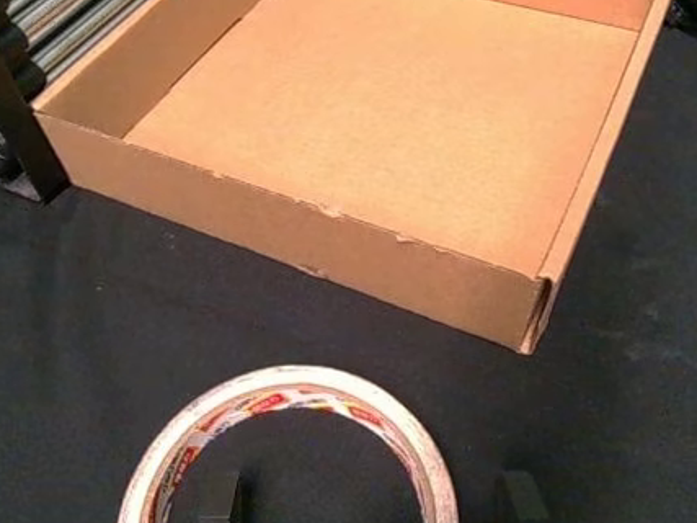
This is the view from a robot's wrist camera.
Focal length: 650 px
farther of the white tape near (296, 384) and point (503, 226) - Point (503, 226)
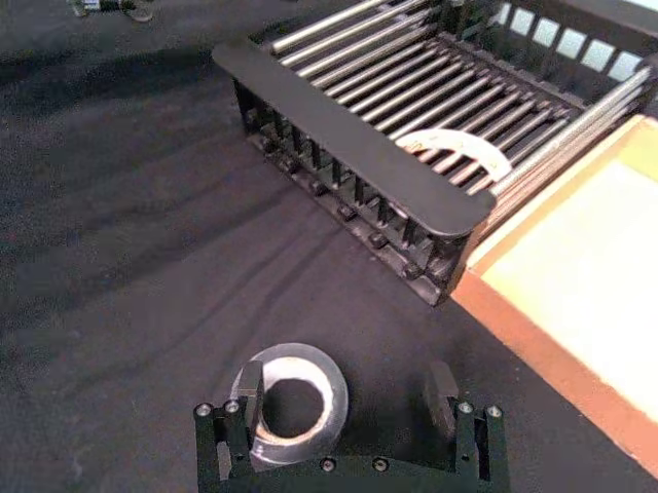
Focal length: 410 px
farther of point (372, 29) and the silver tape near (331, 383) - Point (372, 29)
